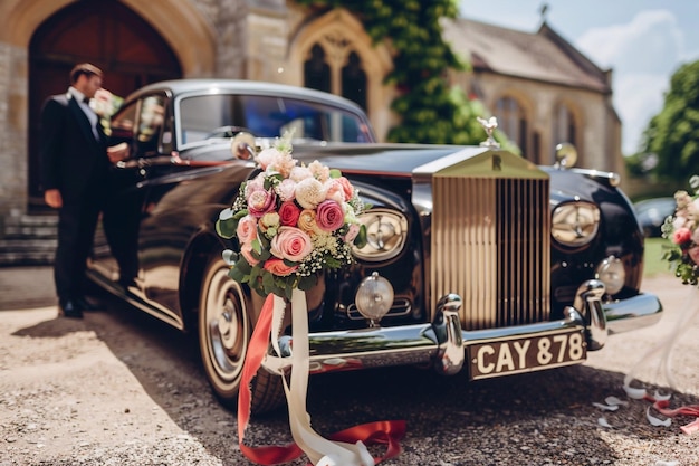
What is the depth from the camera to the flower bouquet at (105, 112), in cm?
477.3
